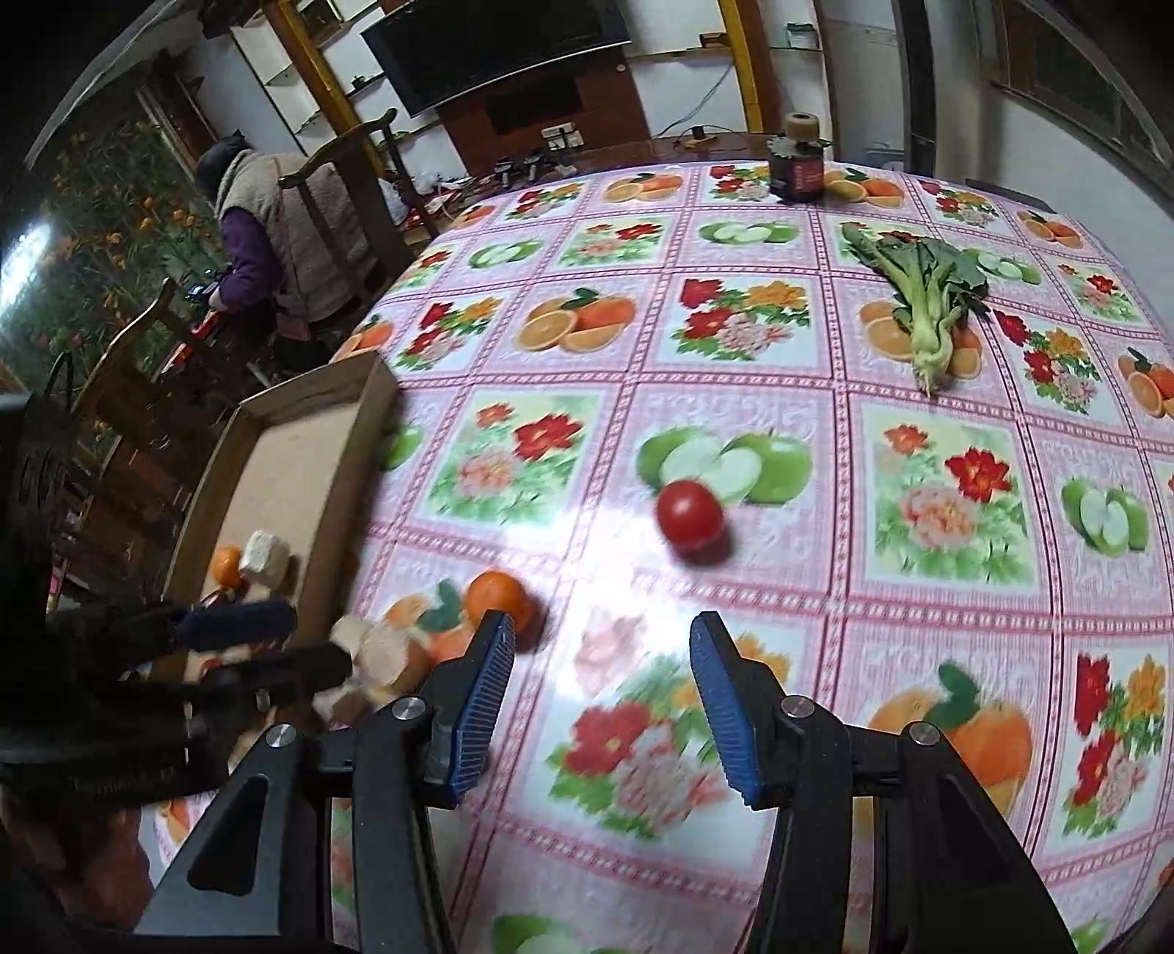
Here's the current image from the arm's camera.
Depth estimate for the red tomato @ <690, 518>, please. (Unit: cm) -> 18
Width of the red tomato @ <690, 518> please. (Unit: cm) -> 3
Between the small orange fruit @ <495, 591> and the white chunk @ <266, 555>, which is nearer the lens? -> small orange fruit
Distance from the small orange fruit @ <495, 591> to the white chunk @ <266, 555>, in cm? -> 18
